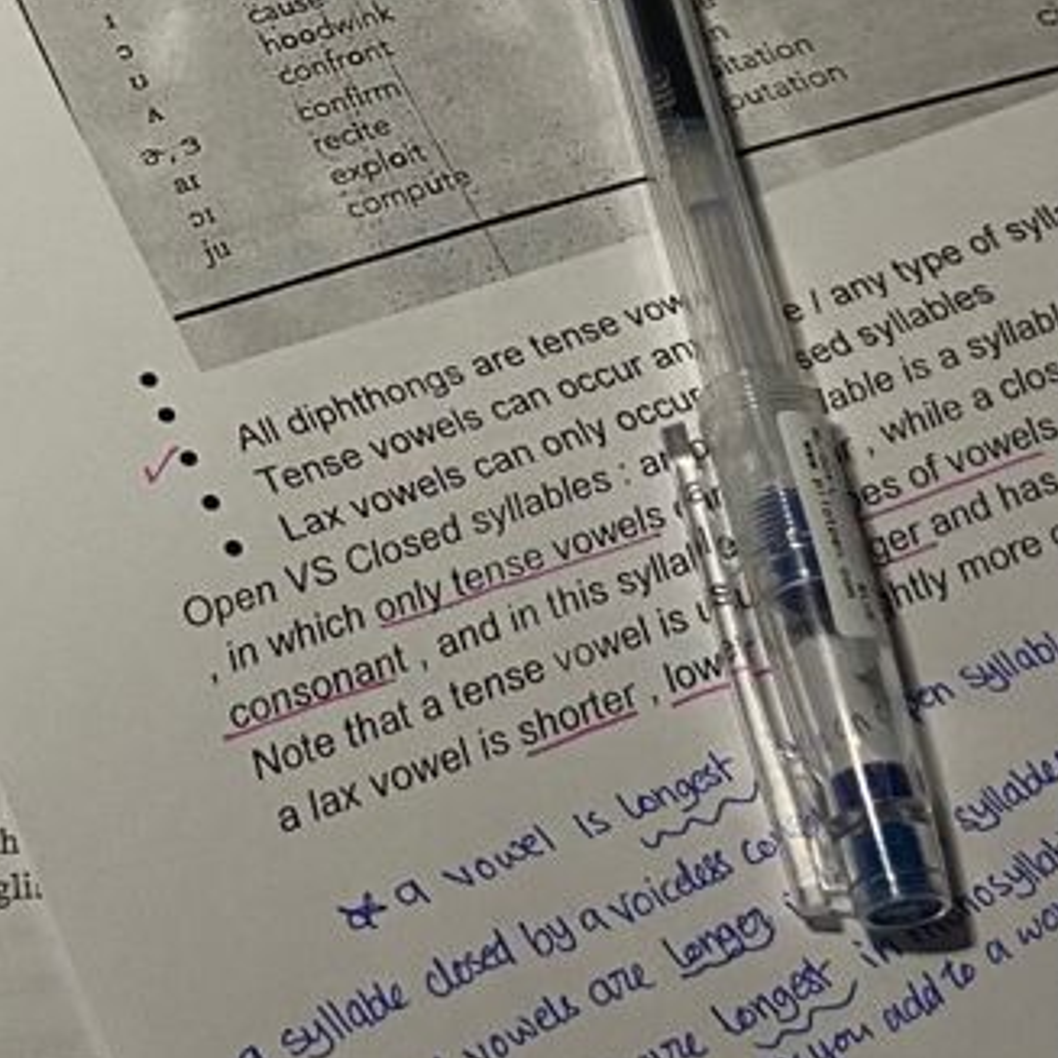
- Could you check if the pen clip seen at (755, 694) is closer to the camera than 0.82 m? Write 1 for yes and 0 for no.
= 1
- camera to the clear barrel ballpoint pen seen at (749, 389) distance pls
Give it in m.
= 0.41
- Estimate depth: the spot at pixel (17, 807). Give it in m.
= 0.39
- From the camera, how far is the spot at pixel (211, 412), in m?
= 0.41
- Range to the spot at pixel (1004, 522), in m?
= 0.40
